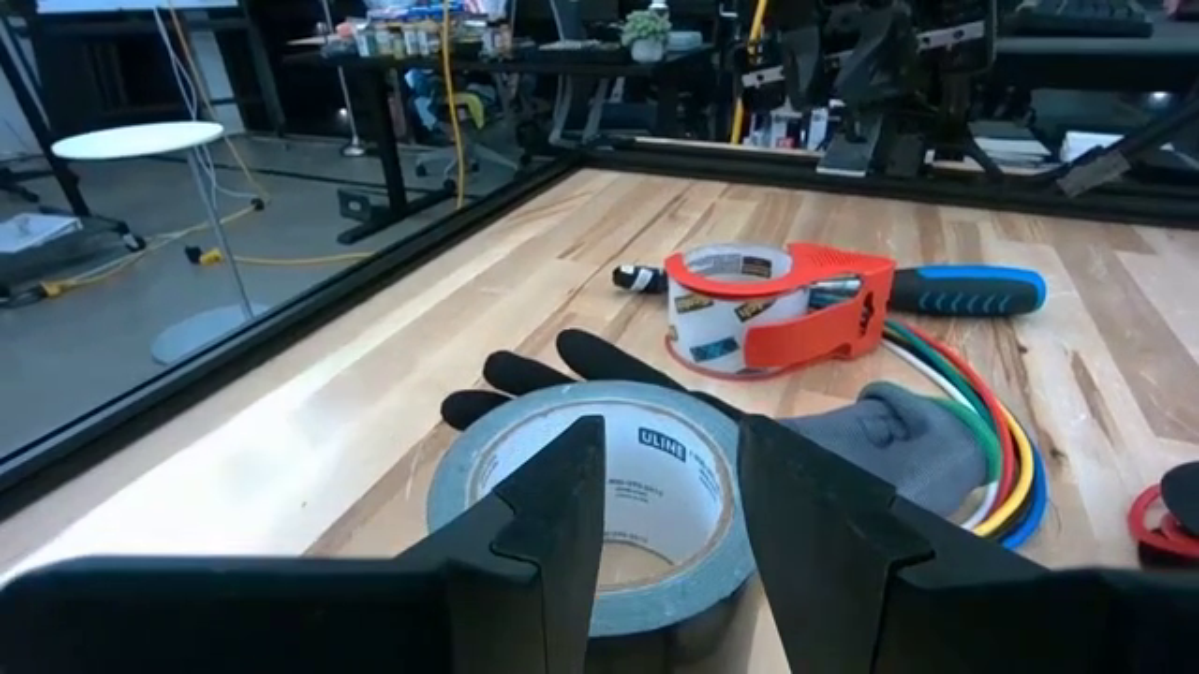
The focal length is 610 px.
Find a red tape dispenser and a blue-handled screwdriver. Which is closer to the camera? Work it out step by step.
Red tape dispenser: at (746, 334), depth ≈ 33.9 cm
Blue-handled screwdriver: at (980, 291), depth ≈ 40.2 cm
Depths: 33.9 < 40.2
Closer to the camera: red tape dispenser
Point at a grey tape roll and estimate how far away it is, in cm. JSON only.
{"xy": [671, 506], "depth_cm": 22.7}
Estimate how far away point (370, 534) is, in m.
0.263
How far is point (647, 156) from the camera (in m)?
0.747
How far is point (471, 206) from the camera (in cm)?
59.0
